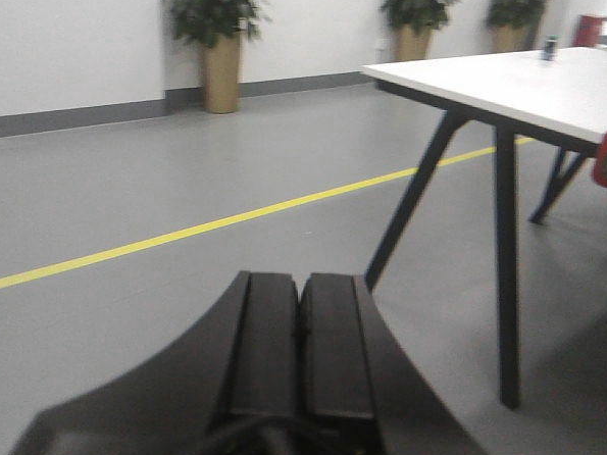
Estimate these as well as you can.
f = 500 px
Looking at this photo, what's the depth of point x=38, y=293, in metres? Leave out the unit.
1.576

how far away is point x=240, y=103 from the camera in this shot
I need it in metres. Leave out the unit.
3.710

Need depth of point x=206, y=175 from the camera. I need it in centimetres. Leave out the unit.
249.5

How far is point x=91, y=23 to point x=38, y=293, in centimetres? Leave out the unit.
186.5

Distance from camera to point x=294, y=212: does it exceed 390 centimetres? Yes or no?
No

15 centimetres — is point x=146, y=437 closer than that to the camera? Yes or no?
Yes

